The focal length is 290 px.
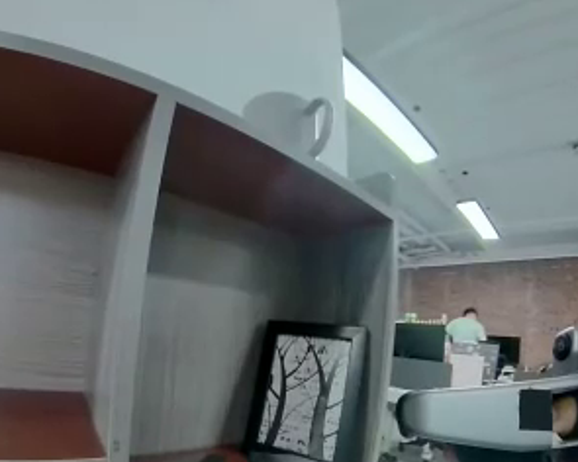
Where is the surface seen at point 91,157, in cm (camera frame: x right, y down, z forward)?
(-16.4, -7.1, 22.3)

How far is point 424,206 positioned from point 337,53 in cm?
360.1

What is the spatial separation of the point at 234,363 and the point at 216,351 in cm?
2.8

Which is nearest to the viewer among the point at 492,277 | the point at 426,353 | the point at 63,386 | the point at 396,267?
the point at 63,386

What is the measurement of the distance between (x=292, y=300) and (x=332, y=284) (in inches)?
2.23

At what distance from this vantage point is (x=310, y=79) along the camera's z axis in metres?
0.514

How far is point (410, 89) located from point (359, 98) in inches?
28.54

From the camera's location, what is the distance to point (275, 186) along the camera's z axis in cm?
27.6

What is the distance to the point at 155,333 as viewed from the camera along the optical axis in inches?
9.83

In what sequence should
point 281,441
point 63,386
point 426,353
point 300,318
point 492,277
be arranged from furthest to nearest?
1. point 492,277
2. point 426,353
3. point 300,318
4. point 281,441
5. point 63,386

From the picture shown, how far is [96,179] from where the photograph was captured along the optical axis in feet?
0.816

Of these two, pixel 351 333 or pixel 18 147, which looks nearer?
pixel 18 147

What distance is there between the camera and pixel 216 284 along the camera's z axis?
0.309 meters

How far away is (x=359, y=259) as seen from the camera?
34.2 cm

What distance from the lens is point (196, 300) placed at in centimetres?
28.9

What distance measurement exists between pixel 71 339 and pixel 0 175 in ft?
0.527

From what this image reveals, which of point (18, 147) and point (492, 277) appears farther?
point (492, 277)

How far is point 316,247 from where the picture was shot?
0.398m

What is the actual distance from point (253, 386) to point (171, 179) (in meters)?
0.247

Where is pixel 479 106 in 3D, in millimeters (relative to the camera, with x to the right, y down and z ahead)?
(1499, -1030, 2225)

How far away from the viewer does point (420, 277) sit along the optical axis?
16.513 ft

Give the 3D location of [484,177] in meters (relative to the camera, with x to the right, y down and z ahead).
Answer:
(2.092, -0.649, 3.050)
